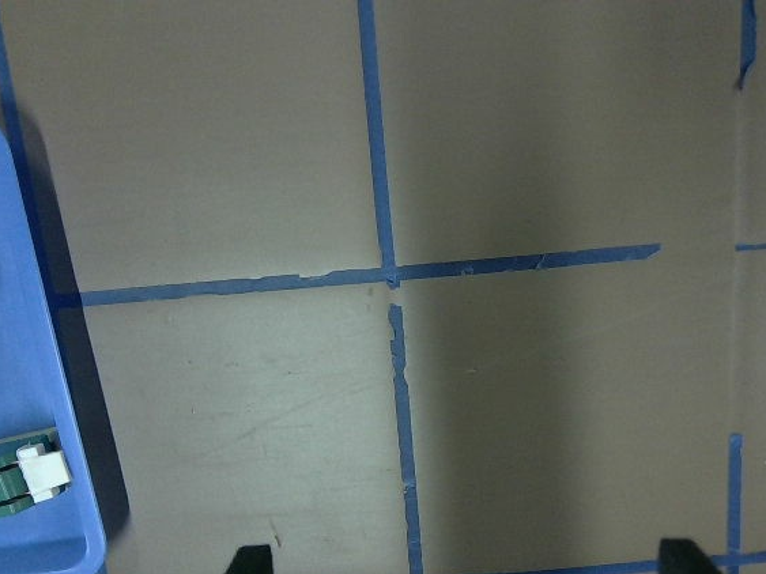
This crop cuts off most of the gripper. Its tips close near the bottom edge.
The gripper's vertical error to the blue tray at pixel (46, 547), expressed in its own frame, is 14.1 centimeters down.
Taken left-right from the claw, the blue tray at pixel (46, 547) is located 28.8 centimeters left.
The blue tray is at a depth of 47.4 centimeters.
